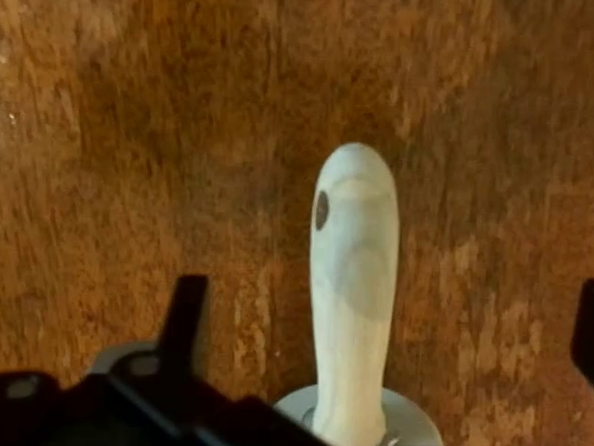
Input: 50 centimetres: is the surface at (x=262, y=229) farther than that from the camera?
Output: No.
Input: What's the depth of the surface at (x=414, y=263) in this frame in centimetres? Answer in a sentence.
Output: The camera depth at the surface at (x=414, y=263) is 22.3 centimetres.
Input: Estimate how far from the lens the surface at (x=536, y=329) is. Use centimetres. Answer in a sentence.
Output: Relative to the camera, the surface at (x=536, y=329) sits at a depth of 24.5 centimetres.
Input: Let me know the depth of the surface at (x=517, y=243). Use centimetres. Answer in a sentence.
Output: The surface at (x=517, y=243) sits 22.9 centimetres from the camera.
